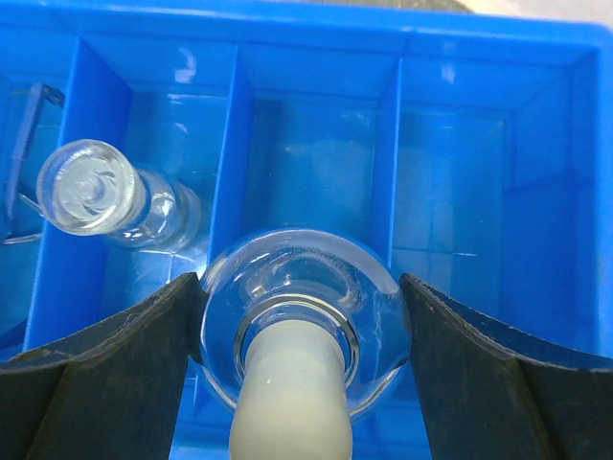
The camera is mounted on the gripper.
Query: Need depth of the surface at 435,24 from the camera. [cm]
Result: 16.5 cm
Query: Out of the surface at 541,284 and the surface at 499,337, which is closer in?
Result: the surface at 499,337
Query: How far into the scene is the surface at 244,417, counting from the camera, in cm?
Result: 7.4 cm
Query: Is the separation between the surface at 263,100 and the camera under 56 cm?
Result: yes
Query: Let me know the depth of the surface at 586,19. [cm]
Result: 23.5 cm
